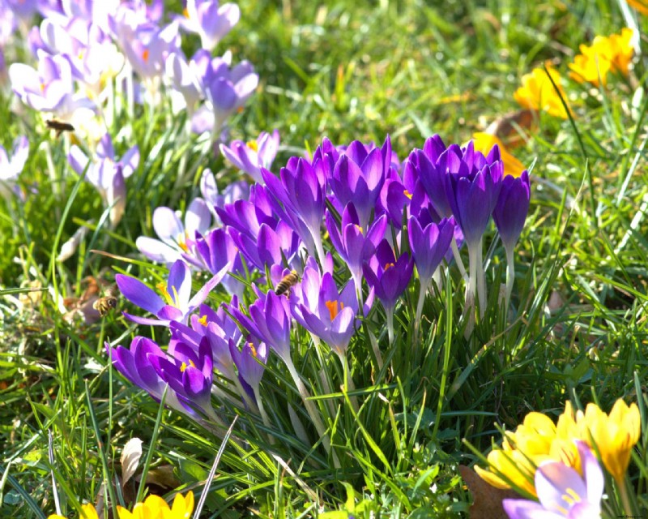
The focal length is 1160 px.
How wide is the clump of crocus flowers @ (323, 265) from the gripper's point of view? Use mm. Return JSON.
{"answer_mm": 223}
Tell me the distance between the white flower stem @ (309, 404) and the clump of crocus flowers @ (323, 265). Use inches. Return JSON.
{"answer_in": 3}
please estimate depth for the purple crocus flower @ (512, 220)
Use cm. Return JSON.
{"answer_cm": 57}
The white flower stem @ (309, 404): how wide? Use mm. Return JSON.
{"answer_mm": 4}
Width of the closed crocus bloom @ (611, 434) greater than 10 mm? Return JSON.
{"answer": true}
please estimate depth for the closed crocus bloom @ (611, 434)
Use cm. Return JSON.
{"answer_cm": 49}
